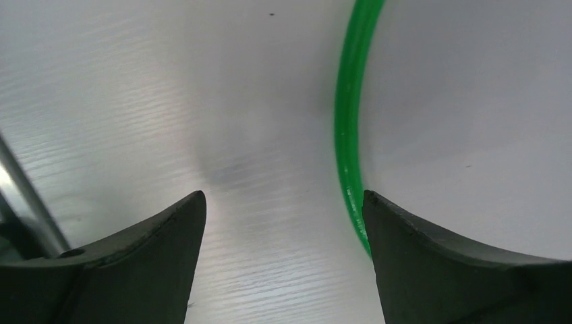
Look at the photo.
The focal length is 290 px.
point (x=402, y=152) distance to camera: 16 centimetres.
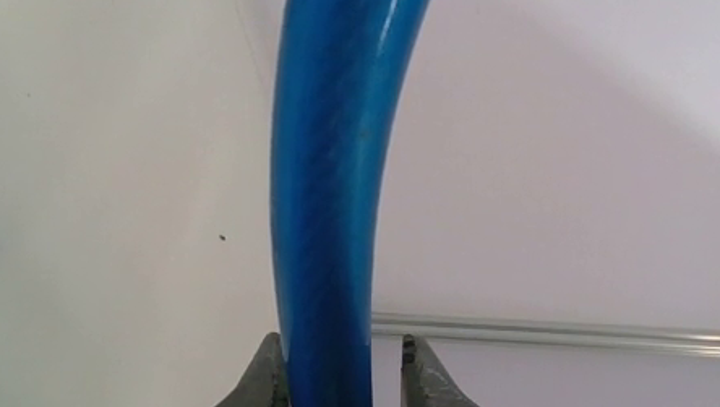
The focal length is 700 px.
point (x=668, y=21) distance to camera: 65 centimetres.
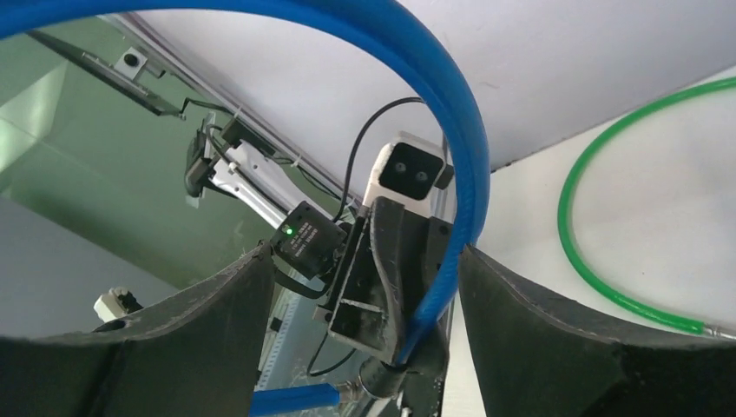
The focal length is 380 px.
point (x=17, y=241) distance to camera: 164 centimetres.
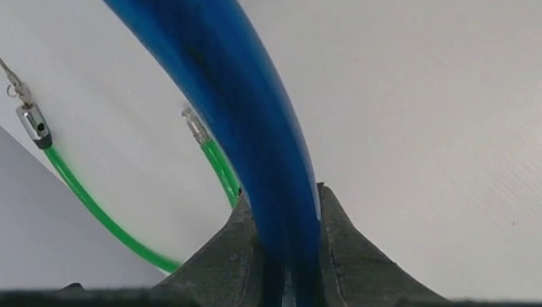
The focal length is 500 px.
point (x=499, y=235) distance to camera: 33 centimetres.
